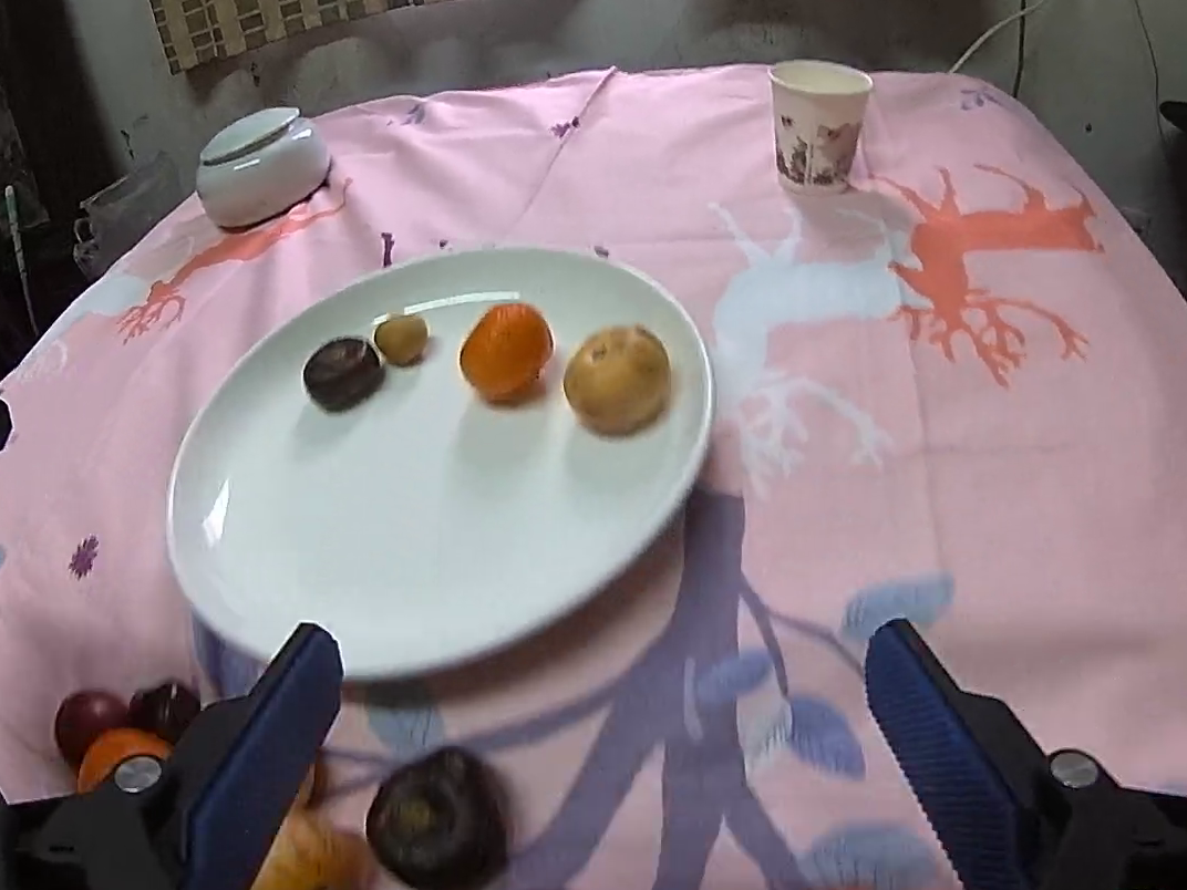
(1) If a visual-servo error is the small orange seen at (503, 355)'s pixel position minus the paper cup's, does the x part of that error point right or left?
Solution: Left
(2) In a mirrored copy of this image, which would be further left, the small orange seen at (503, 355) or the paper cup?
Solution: The paper cup
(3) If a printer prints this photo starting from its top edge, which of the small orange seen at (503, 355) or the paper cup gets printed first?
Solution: The paper cup
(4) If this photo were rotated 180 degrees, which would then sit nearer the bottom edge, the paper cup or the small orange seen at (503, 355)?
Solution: The paper cup
